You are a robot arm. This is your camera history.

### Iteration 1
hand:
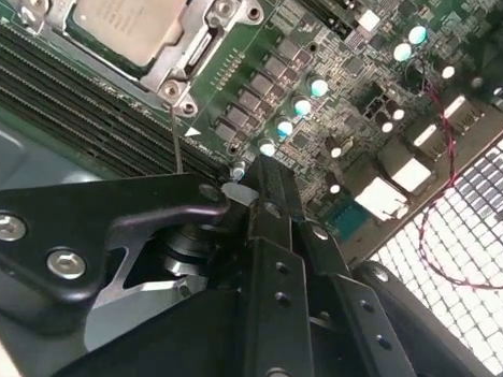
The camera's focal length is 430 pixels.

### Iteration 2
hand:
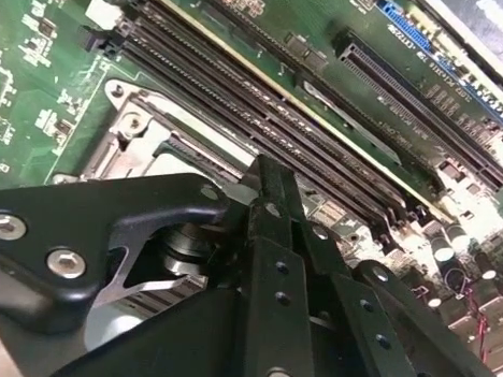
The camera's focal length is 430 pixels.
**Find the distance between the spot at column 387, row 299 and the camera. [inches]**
4.2 in.

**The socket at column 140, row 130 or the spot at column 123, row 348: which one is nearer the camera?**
The spot at column 123, row 348.

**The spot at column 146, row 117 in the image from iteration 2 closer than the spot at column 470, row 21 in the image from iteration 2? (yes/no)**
No.

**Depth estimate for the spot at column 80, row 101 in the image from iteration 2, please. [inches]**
6.9 in.

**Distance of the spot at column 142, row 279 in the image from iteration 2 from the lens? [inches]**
4.1 in.

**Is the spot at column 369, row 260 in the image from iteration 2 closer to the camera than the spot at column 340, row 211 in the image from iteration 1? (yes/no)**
Yes.

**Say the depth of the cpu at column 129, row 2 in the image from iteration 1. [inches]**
7.5 in.

